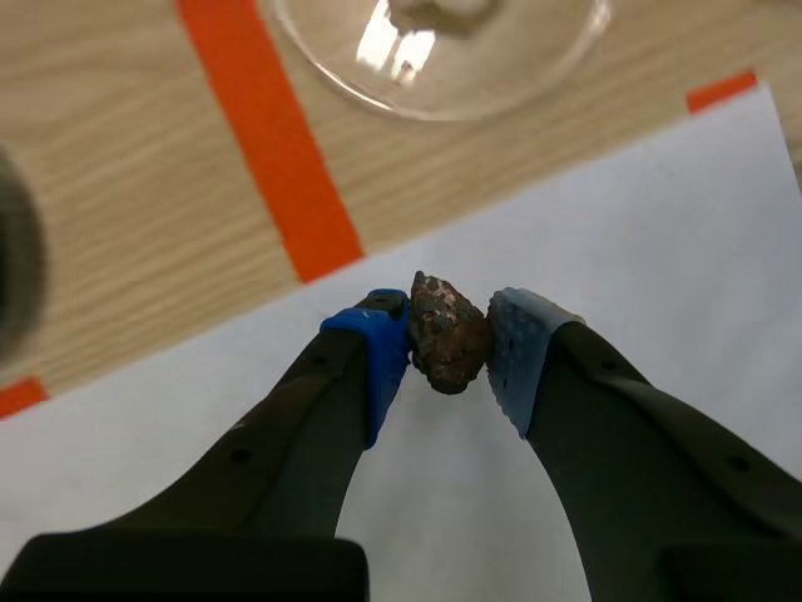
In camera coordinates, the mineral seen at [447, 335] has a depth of 13.6cm.
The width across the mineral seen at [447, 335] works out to 2.7cm.
